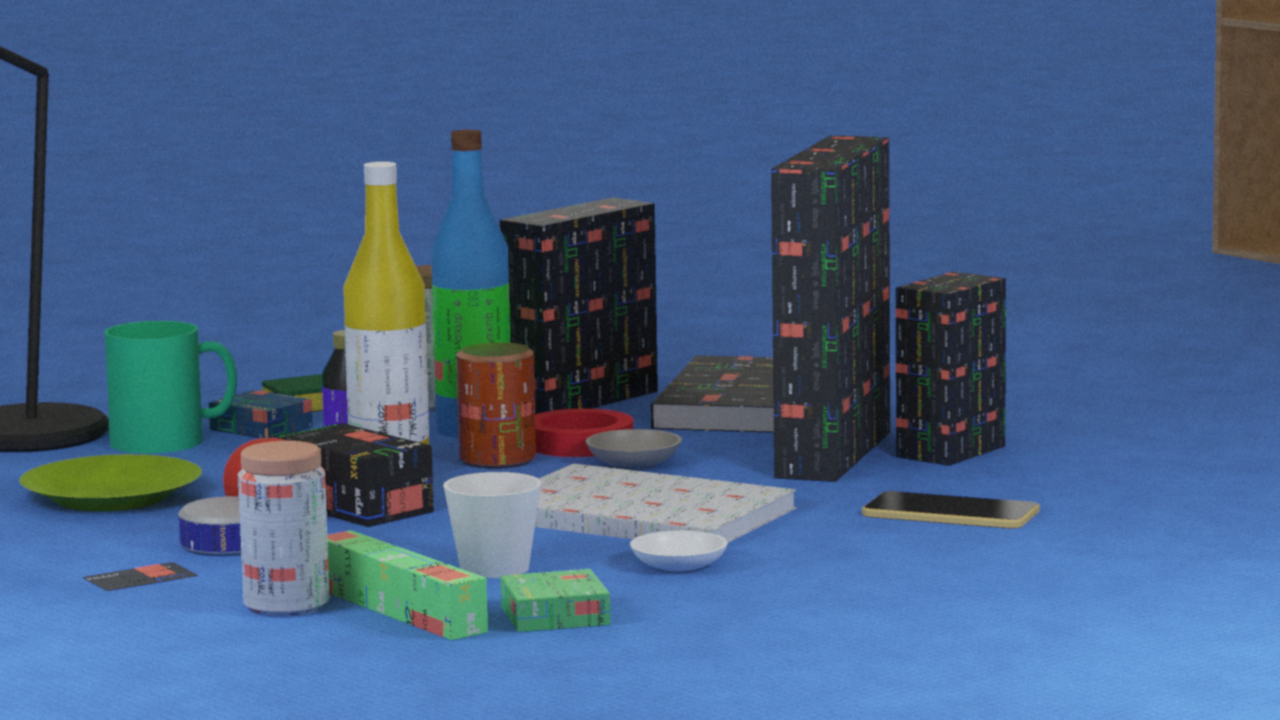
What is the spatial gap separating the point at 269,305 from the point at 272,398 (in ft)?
2.089

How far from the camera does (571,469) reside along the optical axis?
3.516 meters

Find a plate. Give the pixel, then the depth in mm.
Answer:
(110, 481), 3557 mm

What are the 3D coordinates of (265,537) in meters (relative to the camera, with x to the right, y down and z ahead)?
(-0.308, 0.146, 3.088)

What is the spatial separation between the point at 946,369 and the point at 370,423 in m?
0.546

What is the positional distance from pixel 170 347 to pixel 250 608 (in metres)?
0.611

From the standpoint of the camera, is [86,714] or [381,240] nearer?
[86,714]

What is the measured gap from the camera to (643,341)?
388.7 centimetres

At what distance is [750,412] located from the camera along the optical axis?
372.7cm

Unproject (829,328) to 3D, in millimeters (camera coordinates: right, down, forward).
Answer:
(176, -29, 3492)

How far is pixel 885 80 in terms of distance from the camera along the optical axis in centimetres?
618.8

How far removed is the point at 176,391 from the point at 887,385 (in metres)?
0.698

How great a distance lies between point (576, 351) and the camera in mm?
3814

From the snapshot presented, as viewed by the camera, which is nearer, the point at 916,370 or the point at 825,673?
the point at 825,673

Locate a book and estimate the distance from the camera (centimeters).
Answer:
(654,503), 338.4 centimeters

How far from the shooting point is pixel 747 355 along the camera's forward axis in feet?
13.405

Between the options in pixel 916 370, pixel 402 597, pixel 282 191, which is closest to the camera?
pixel 402 597

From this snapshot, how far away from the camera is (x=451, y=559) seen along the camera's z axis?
327.4 centimetres

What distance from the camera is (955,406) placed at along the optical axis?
3.571m
